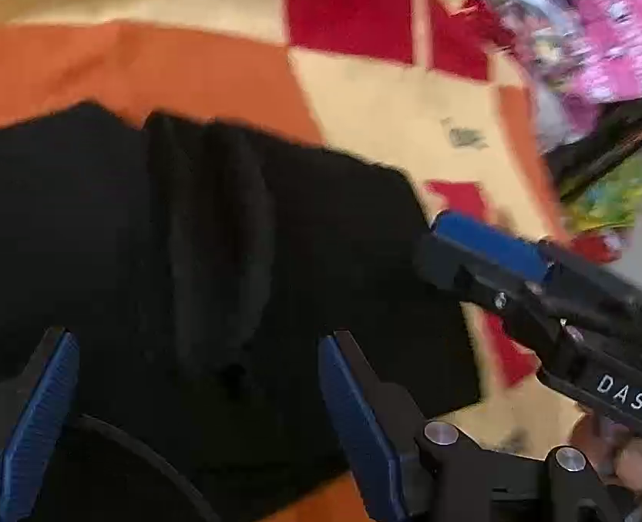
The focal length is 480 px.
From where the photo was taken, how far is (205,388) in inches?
5.70

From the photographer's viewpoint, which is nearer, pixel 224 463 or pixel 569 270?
pixel 224 463

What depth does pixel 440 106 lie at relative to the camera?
385mm

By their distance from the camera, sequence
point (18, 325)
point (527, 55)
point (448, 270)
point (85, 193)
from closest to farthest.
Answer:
1. point (18, 325)
2. point (85, 193)
3. point (448, 270)
4. point (527, 55)

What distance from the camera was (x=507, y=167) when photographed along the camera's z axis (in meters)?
0.43

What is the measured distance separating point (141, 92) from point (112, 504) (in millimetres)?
175

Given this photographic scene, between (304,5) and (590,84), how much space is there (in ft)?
2.71

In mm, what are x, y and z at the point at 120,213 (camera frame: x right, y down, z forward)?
(-63, -15, 139)

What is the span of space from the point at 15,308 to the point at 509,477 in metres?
0.12

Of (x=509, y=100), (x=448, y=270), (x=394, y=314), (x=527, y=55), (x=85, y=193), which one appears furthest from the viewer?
(x=527, y=55)

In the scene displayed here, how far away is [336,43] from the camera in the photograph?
31.0 cm

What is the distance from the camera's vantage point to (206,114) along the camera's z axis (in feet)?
0.72

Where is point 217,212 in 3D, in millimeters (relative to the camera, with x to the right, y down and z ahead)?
(-36, -17, 161)

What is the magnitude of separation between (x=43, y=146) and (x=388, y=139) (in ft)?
0.77

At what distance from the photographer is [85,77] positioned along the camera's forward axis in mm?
181

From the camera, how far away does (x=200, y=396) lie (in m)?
0.14

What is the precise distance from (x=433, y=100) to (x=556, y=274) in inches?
8.41

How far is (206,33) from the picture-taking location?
24.3 cm

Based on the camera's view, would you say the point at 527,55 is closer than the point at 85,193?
No

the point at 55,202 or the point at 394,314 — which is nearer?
the point at 55,202

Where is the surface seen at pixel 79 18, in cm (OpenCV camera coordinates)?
(-11.4, -12.1, 19.1)

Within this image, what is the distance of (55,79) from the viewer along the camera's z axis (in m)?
0.17

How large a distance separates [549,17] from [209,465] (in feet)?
3.31
